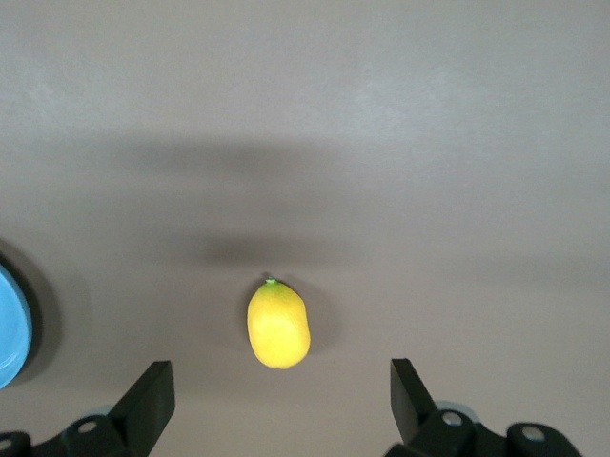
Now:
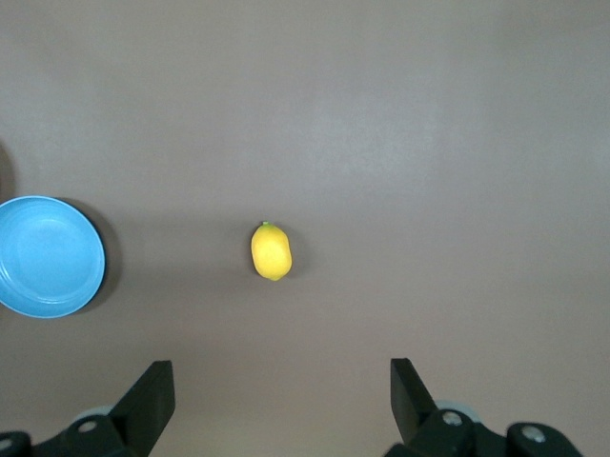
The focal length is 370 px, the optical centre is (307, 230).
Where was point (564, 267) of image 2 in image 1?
out of view
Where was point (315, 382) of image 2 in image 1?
out of view
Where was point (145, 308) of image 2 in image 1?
[99, 384]
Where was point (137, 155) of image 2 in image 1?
[71, 166]
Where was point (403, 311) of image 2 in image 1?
[474, 406]
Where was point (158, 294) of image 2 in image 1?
[116, 366]
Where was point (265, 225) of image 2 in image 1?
[270, 285]
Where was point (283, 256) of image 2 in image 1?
[296, 342]
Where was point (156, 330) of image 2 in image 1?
hidden
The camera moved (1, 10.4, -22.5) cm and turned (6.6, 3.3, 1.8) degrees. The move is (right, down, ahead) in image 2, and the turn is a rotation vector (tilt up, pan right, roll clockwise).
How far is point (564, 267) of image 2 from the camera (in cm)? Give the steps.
Match in image 1: out of view, so can't triangulate
Depth by eye: about 62.4 cm
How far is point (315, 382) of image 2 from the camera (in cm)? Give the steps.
Match in image 1: out of view, so can't triangulate
Depth by eye: about 64.1 cm
